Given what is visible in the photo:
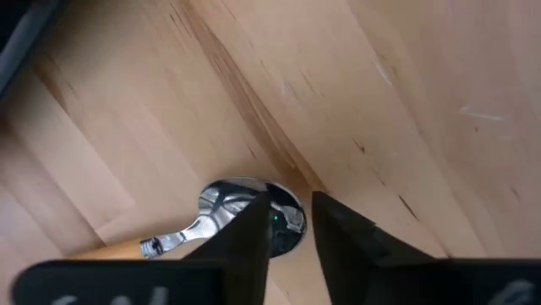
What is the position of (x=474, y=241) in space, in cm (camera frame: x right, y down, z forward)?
(8.1, 3.4, 10.6)

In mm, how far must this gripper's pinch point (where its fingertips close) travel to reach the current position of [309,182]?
14

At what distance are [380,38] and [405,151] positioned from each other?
4.1 centimetres

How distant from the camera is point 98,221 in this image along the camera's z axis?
16.7 cm

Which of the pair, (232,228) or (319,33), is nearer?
(232,228)

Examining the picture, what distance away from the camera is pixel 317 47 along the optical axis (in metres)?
0.098

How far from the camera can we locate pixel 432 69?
9.0cm

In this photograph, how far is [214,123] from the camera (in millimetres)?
120

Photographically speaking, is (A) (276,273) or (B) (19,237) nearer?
(A) (276,273)

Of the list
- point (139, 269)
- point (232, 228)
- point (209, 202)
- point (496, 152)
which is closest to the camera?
point (139, 269)

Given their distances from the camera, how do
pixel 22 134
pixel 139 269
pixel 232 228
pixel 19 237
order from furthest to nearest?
pixel 19 237
pixel 22 134
pixel 232 228
pixel 139 269

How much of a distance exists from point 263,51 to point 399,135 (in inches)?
2.35

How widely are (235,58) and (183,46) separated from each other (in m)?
0.024

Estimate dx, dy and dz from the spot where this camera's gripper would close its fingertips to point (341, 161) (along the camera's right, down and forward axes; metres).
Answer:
(0.019, -0.016, 0.001)

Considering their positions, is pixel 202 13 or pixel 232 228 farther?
pixel 202 13

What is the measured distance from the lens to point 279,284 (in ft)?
0.470

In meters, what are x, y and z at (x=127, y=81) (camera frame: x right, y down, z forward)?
(-0.066, -0.033, 0.126)

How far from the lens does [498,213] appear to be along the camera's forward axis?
0.100 metres

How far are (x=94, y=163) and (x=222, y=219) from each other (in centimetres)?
8.1

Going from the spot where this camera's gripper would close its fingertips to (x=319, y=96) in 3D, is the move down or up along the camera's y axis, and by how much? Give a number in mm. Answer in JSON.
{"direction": "up", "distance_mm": 40}

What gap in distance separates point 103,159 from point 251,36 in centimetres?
10.6

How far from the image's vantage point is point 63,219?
176 millimetres

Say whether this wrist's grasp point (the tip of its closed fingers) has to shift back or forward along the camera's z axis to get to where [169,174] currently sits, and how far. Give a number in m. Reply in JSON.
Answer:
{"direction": "forward", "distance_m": 0.028}

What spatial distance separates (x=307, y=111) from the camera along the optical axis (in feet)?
0.357

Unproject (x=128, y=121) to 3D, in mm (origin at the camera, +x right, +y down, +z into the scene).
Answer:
(-69, -16, 134)

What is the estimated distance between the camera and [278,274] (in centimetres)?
14.2

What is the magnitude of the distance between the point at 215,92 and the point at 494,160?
0.352ft
